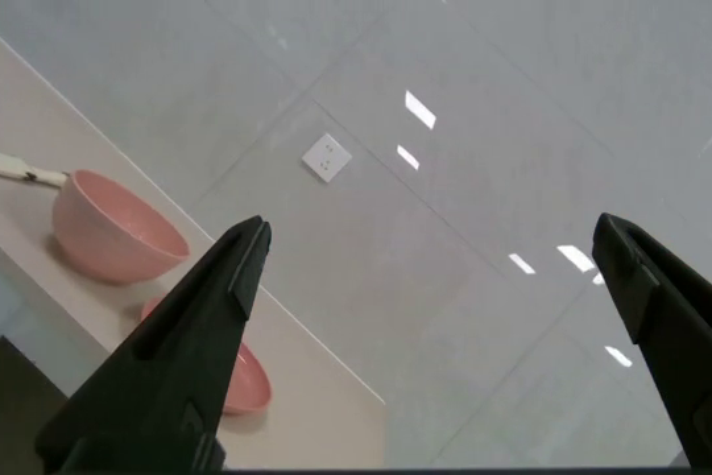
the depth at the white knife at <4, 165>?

50 cm

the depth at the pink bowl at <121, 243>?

44 cm

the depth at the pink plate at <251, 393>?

51 cm

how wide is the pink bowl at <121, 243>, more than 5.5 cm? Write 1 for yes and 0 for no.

1

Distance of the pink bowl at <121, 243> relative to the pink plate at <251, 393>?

22 cm

